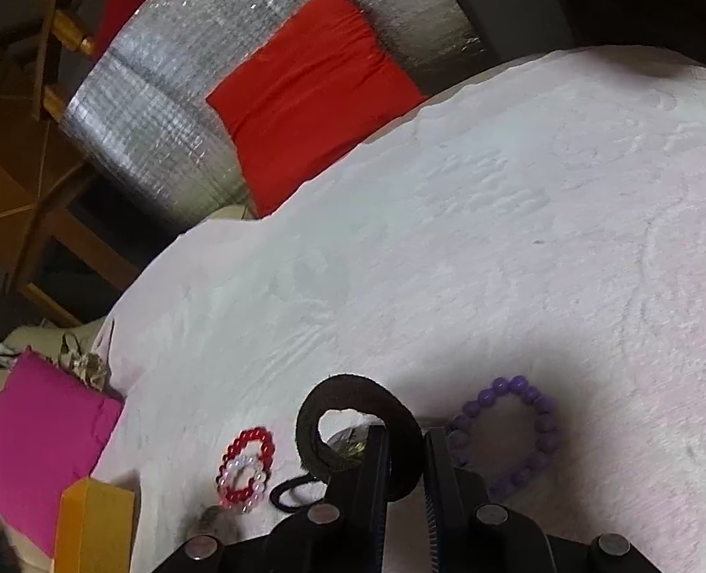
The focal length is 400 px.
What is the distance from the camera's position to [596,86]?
295 mm

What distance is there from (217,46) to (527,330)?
949mm

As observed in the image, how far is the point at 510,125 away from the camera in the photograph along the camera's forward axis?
338 millimetres

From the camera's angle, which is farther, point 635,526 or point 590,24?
point 590,24

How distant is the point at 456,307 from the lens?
238mm

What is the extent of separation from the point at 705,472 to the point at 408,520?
139 millimetres

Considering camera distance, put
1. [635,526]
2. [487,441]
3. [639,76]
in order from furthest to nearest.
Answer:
1. [639,76]
2. [487,441]
3. [635,526]

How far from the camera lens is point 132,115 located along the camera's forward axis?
0.893m

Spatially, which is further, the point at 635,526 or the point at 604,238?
the point at 604,238

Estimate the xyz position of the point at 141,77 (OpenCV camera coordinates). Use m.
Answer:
(-0.557, -0.552, 0.823)

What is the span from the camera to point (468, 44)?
2.529ft

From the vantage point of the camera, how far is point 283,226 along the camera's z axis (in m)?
0.545

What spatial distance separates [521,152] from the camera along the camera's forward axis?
29.9 centimetres

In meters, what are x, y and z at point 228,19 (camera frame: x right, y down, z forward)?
(-0.305, -0.626, 0.745)

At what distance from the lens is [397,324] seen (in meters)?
0.262

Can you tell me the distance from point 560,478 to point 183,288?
636 mm

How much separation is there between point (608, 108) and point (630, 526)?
31.6 centimetres

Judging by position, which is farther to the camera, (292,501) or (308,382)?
(308,382)

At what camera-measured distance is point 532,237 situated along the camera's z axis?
23.3 centimetres

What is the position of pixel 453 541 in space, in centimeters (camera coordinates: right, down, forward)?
(1.8, 4.8, 6.3)

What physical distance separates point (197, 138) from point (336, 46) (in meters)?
0.464

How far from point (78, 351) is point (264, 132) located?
2.379 feet

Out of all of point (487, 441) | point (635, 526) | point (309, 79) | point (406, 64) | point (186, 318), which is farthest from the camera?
point (406, 64)
